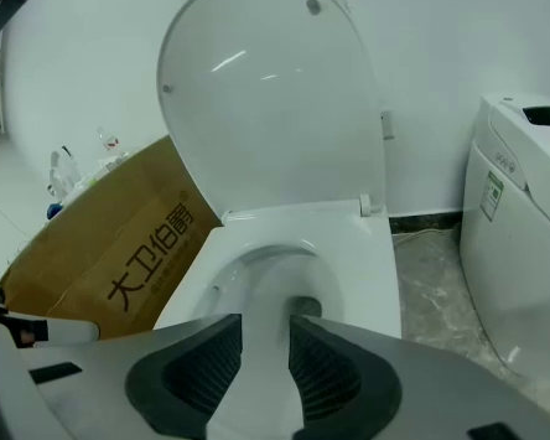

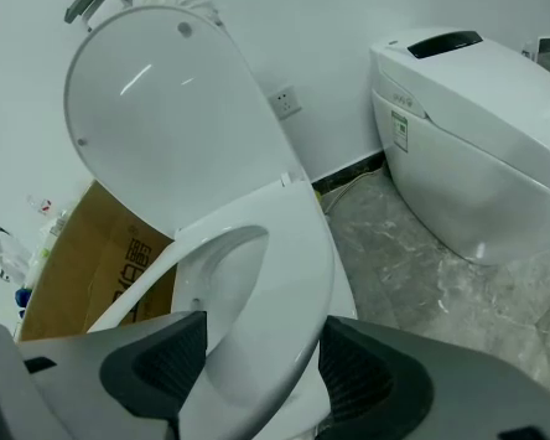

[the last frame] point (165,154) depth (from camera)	290 millimeters
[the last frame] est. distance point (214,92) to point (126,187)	261 millimeters
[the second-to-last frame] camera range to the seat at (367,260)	234 millimeters
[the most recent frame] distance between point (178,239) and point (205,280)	115 millimeters
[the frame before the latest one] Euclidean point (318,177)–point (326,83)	141 millimeters
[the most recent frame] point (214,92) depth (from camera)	235 millimeters
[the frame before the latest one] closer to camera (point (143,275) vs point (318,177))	point (318,177)
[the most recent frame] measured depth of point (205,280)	415 millimeters
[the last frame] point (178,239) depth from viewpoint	395 millimeters
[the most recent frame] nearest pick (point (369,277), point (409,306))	point (409,306)
